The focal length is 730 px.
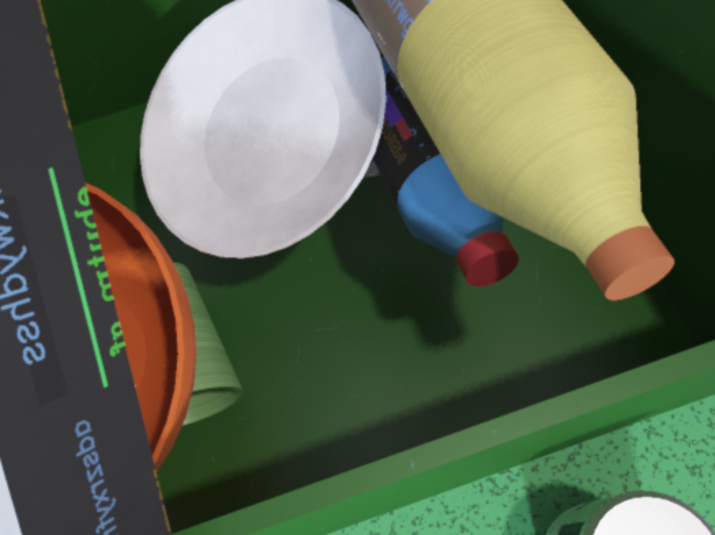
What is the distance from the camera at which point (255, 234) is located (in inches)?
18.02

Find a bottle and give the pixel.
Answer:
[490, 60]

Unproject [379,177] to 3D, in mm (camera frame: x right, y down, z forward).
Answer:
(17, -74, 601)

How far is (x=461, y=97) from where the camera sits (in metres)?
0.334

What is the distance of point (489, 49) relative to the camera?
1.080 ft

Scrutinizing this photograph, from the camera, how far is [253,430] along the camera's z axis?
0.528 metres

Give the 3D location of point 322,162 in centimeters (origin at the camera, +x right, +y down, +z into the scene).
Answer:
(-2.3, -6.6, 46.3)

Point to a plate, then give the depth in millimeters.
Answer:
[263,123], 486 millimeters

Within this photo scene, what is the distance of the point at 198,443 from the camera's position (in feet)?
1.725

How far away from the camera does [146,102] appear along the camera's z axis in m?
0.635

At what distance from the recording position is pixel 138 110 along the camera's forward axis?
24.90 inches

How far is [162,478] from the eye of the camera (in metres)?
0.517

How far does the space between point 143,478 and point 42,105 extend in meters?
0.134
